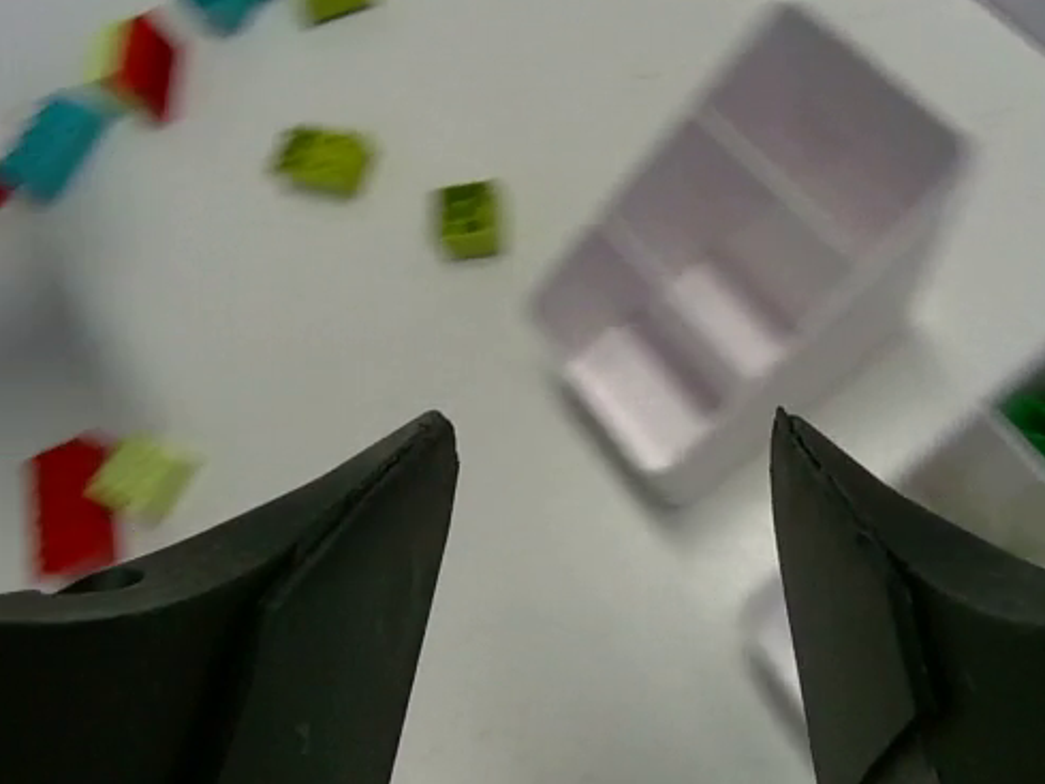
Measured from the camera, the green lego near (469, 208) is 43.0 cm away.
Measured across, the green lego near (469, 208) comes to 2.9 cm.
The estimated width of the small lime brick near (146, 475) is 3.6 cm.
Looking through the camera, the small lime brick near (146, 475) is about 39.6 cm away.
